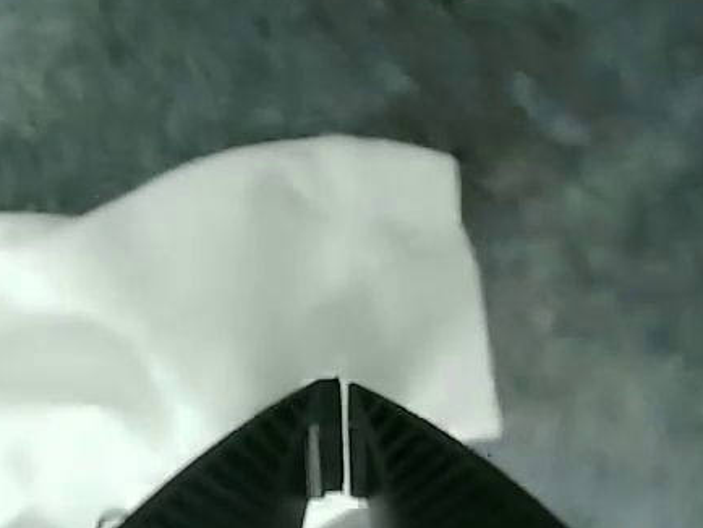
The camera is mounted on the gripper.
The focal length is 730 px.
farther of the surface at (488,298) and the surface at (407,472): surface at (488,298)
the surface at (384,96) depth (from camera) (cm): 12.0
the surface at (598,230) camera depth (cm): 13.0
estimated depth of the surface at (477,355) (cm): 13.7
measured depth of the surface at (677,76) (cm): 11.9
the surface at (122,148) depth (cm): 12.4
